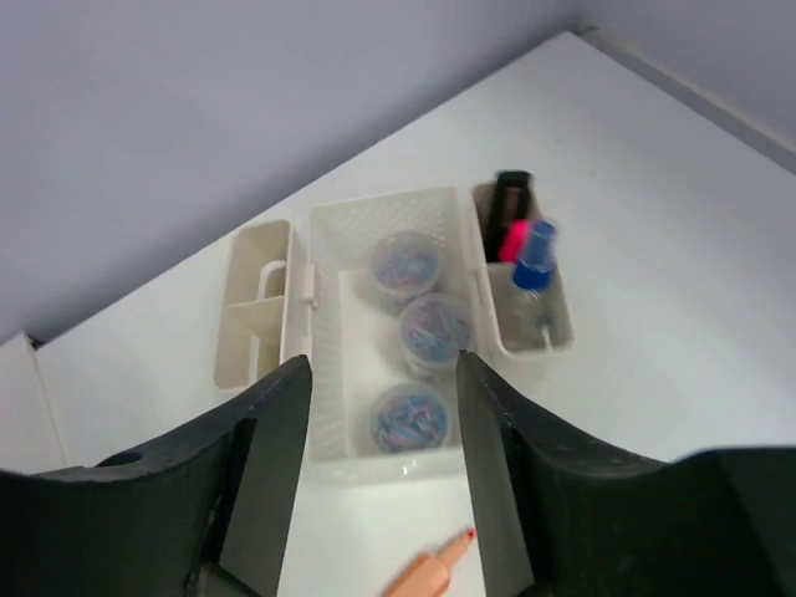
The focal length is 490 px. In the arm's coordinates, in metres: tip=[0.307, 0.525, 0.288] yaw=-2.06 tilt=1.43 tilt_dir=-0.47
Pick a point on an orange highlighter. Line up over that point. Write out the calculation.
Orange highlighter: pixel (427, 578)
Spot straight below the gripper: (436, 506)
Gap right in the picture ≈ -0.008 m
Gap up in the picture ≈ -0.047 m
Picture right, in the arm's axes = (cos(yaw), sin(yaw)) = (cos(-2.06), sin(-2.06)) = (-0.470, -0.883)
Picture up, in the arm's axes = (-sin(yaw), cos(yaw)) = (0.883, -0.470)
Move = gap right * picture right + gap up * picture up = -0.008 * (-0.470, -0.883) + (-0.047) * (0.883, -0.470) = (-0.038, 0.029) m
Target = tip + move = (0.307, 0.525) + (-0.038, 0.029) = (0.269, 0.554) m
Distance to move = sqrt((-0.038)^2 + 0.029^2) = 0.048 m
Lined up already (within 0.02 m)? 0.048 >= 0.02, so no
